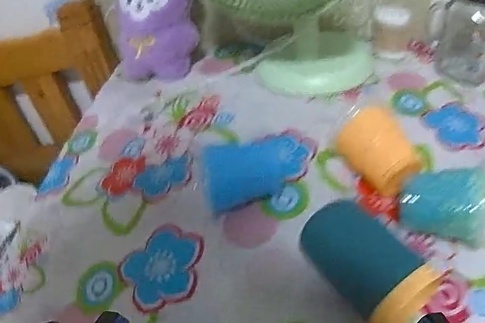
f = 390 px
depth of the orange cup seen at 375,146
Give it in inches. about 13.8 in
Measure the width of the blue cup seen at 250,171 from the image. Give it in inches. about 3.0 in
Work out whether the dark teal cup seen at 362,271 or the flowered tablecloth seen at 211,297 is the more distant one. the flowered tablecloth
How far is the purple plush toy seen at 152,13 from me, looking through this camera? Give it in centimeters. about 49.6 cm
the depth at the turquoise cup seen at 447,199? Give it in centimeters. about 29.7 cm
